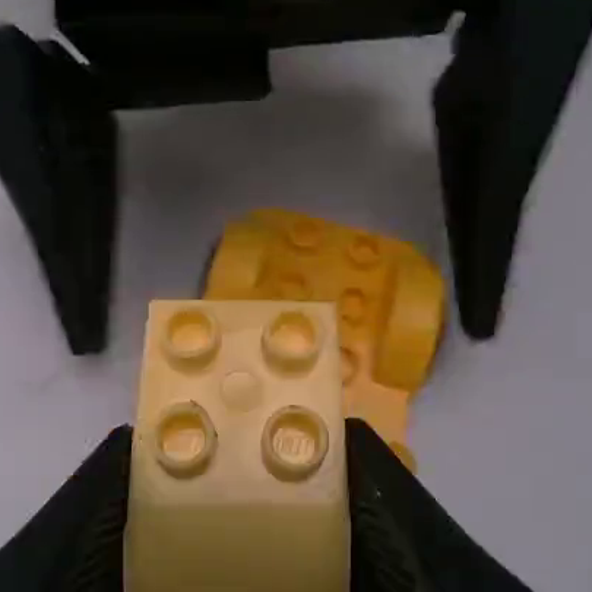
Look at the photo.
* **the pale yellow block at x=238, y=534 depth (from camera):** 7.9 centimeters
